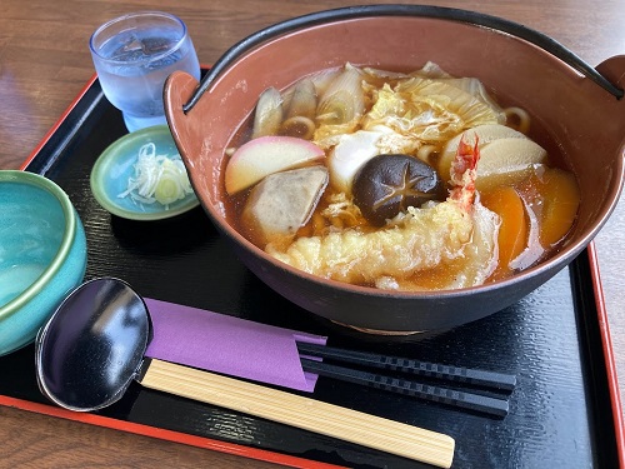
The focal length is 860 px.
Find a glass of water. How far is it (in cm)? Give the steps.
Pixel: (141, 63)
Endpoints: (128, 129), (154, 11)
Apparent span = √((154 − 128)² + (129 − 11)²) = 121 px
Physical span ≈ 7.9 cm
Distance from the camera = focal length × physical span ÷ apparent span = 860 × 7.9 ÷ 121 = 56.1 cm
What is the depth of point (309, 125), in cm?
52.1
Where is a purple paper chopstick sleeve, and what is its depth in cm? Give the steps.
Pixel: (229, 345)
Endpoints: (153, 325), (316, 375)
Apparent span = √((316 − 153)² + (375 − 325)²) = 170 px
Physical span ≈ 8.8 cm
Distance from the camera = focal length × physical span ÷ apparent span = 860 × 8.8 ÷ 170 = 44.5 cm
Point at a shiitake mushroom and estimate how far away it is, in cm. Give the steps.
Pixel: (394, 186)
Endpoints: (354, 195), (439, 176)
Apparent span = √((439 − 354)² + (195 − 176)²) = 87 px
Physical span ≈ 4.7 cm
Distance from the camera = focal length × physical span ÷ apparent span = 860 × 4.7 ÷ 87 = 46.5 cm
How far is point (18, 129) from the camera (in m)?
0.599
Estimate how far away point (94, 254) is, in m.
0.499
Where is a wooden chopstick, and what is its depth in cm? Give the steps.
Pixel: (414, 367)
Endpoints: (299, 347), (514, 384)
Apparent span = √((514 − 299)² + (384 − 347)²) = 218 px
Physical span ≈ 10.7 cm
Distance from the camera = focal length × physical span ÷ apparent span = 860 × 10.7 ÷ 218 = 42.2 cm
